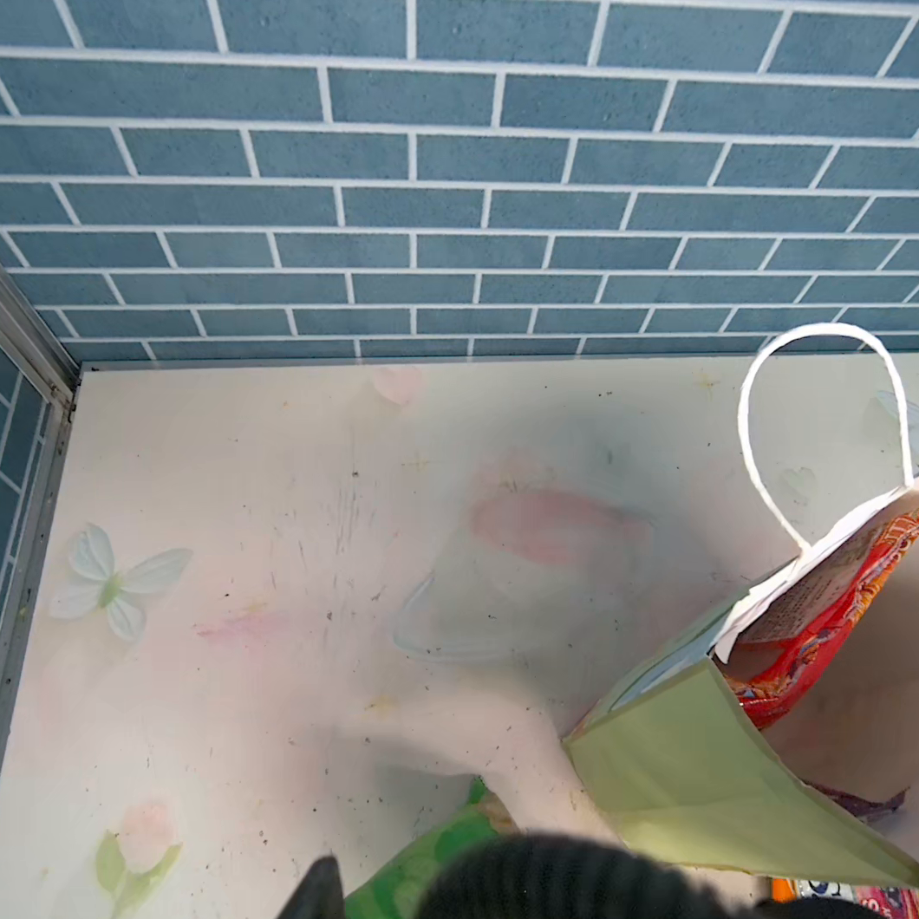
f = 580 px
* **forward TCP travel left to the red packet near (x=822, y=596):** 223 mm
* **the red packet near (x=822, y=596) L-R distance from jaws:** right 207 mm
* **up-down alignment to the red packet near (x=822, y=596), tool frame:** down 96 mm
